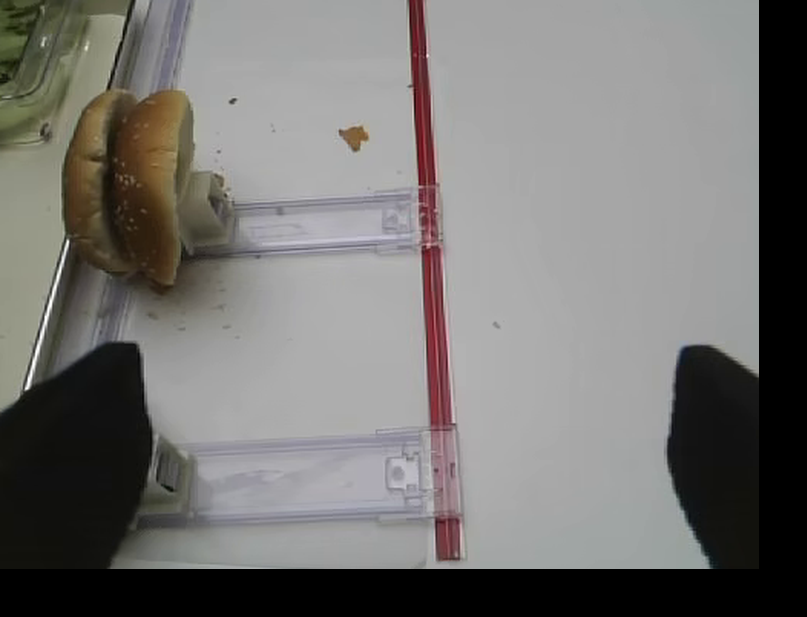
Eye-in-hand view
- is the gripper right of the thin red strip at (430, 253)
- no
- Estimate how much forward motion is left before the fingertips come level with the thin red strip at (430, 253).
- ~25.6 centimetres
